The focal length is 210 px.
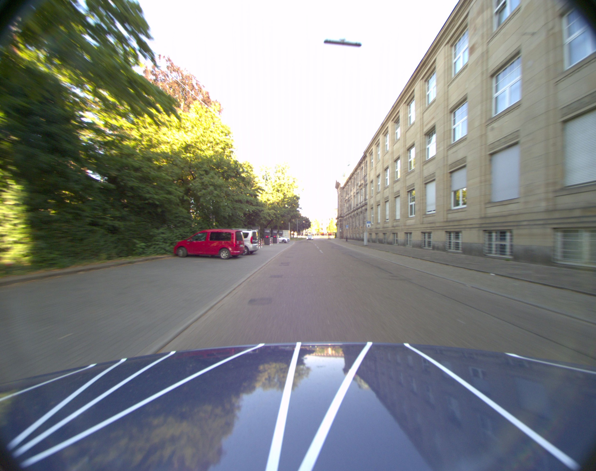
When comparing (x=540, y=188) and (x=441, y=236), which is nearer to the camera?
(x=540, y=188)

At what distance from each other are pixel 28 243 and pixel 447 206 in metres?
21.1

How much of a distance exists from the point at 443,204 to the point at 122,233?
20.0 metres

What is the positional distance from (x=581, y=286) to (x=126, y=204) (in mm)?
18082

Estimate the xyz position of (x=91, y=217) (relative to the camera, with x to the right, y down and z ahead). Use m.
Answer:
(-8.93, -0.86, 8.98)

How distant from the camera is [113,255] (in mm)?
9841

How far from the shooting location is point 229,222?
76.7 ft

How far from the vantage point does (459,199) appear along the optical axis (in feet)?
49.8

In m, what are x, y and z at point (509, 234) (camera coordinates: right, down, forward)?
(10.31, -0.19, 10.25)

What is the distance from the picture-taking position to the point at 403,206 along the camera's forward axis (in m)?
21.8

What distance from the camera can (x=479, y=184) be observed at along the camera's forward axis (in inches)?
468

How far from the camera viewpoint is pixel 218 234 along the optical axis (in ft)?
41.0

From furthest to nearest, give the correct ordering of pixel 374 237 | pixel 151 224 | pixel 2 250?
pixel 374 237
pixel 151 224
pixel 2 250

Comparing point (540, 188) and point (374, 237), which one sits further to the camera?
point (374, 237)

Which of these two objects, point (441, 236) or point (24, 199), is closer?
point (24, 199)

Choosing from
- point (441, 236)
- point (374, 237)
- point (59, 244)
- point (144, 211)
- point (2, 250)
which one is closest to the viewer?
point (2, 250)

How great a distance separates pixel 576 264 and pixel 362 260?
8.40 meters

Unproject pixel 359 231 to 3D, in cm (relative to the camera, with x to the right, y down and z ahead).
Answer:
(1231, -137, 4278)

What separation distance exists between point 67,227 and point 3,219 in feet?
5.93

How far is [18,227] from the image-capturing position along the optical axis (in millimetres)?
6526

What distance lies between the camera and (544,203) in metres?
8.61

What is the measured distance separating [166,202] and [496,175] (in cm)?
1871

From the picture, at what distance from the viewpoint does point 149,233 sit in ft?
40.1
